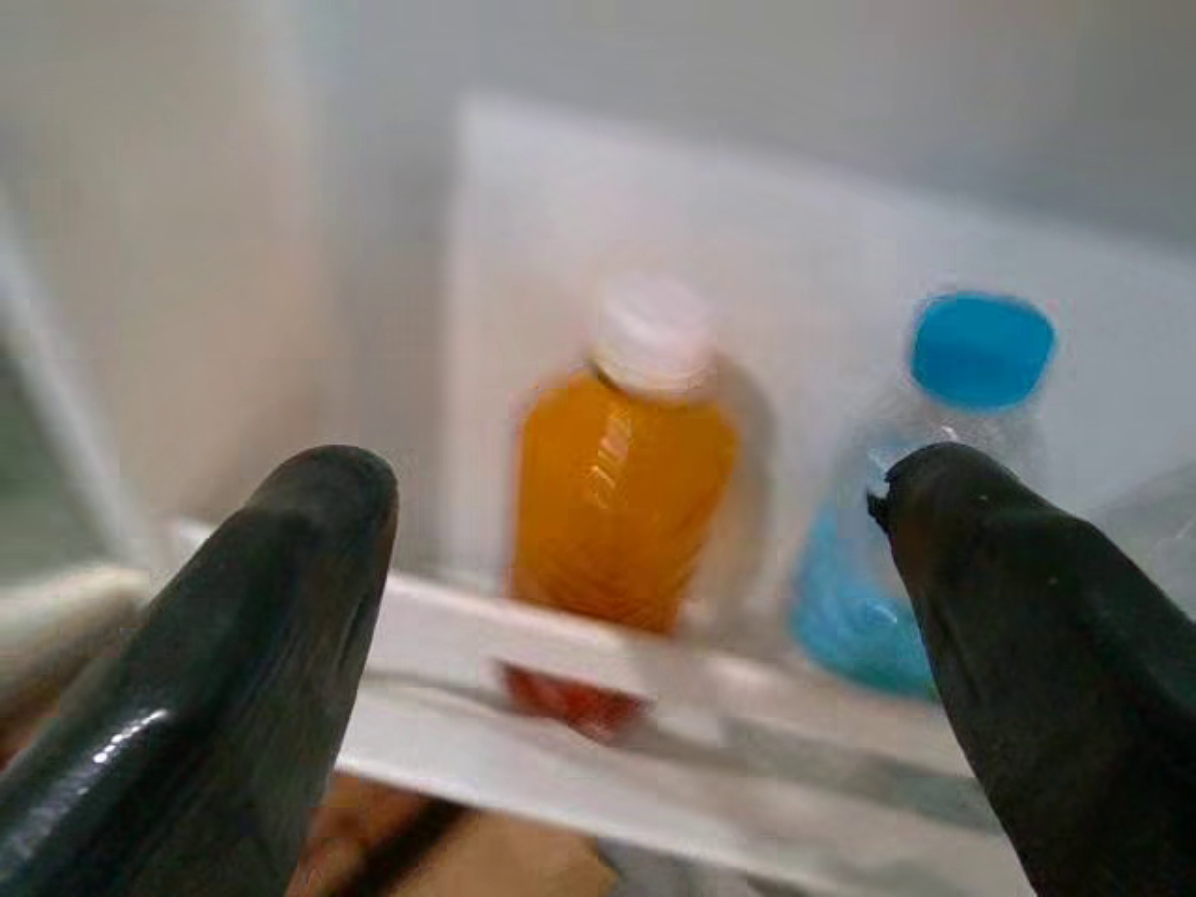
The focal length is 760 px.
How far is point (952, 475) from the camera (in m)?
0.089
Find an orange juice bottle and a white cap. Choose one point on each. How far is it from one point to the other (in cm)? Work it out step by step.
Orange juice bottle: at (628, 447), depth ≈ 20.3 cm
White cap: at (654, 326), depth ≈ 19.4 cm
Gap in the image plane ≈ 3.2 cm
Depth gap = 20.3 − 19.4 = 0.9 cm
Distance = √(gap in the image plane² + depth gap²) = √(3.2² + 0.9²) = 3.3 cm
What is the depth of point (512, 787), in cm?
27.0
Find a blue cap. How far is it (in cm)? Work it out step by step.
Pixel: (982, 344)
Edges: (971, 409), (993, 295)
Apparent size = √((993 − 971)² + (409 − 295)²) = 116 px
Real size ≈ 2.5 cm
Distance = focal length × real size ÷ apparent size = 760 × 2.5 ÷ 116 = 16.4 cm
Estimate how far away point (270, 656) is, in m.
0.062
